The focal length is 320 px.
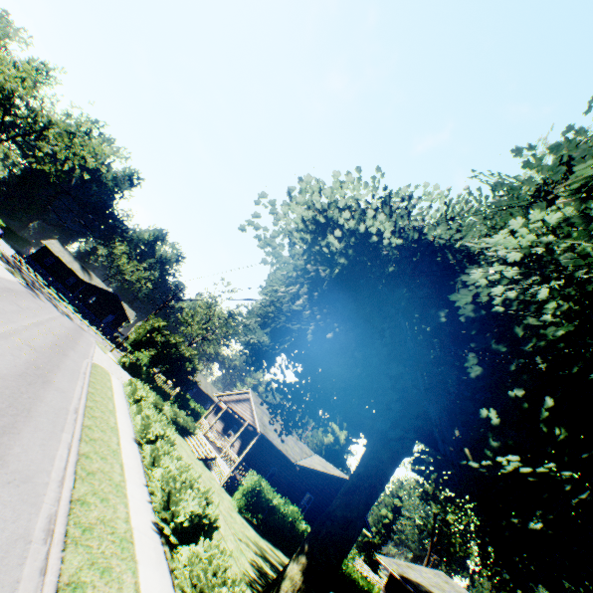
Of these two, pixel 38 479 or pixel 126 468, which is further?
pixel 126 468

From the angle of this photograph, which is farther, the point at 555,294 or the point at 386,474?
the point at 386,474

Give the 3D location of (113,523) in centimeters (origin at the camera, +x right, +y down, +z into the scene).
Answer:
(-454, 566, 794)

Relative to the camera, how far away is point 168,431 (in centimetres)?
1601

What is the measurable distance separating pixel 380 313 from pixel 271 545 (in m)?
17.9

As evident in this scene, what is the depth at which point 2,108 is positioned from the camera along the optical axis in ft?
161

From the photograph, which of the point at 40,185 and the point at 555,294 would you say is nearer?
the point at 555,294

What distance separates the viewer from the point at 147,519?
9536 millimetres

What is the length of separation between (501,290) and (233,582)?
385 inches

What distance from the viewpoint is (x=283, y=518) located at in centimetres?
2141

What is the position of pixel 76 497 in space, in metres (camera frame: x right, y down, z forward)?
(-5.27, 4.82, 7.62)

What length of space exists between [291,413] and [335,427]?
30.8 meters

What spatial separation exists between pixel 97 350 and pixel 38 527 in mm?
30165

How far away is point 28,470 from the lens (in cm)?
733

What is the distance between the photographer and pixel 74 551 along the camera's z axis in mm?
6085

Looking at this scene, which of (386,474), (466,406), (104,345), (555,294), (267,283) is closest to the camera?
(555,294)

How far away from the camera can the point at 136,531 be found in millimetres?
8481

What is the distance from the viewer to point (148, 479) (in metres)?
12.5

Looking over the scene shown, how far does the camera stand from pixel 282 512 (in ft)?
69.4

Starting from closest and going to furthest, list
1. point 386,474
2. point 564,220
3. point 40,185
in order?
point 564,220 < point 386,474 < point 40,185

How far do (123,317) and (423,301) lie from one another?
6819 centimetres

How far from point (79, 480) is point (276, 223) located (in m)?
10.3

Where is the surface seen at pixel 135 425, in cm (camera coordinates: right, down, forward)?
(-856, 687, 1700)
